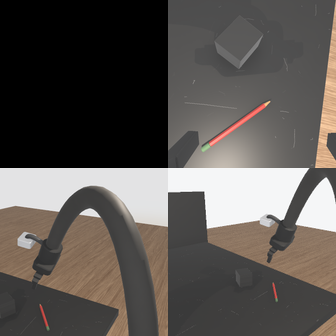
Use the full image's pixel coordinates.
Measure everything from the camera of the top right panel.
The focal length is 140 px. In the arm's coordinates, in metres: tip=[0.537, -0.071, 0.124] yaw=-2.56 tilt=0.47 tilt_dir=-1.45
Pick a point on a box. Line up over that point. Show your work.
Box: pixel (238, 41)
Spot straight below the gripper: (245, 120)
Offset right in the image: about -0.021 m
Offset up in the image: about 0.131 m
Image right, in the arm's axes = (cos(yaw), sin(yaw)) = (cos(-2.56), sin(-2.56)) = (-0.836, -0.549)
Image up, in the arm's axes = (-sin(yaw), cos(yaw)) = (0.549, -0.836)
Move = offset right * image right + offset up * image up = -0.021 * (-0.836, -0.549) + 0.131 * (0.549, -0.836) = (0.089, -0.098) m
Goal = tip + move = (0.537, -0.071) + (0.089, -0.098) = (0.626, -0.169) m
Length of the move = sqrt(0.089^2 + (-0.098)^2) = 0.132 m
Lined up before the move (within 0.02 m)? 0.132 >= 0.02, so no
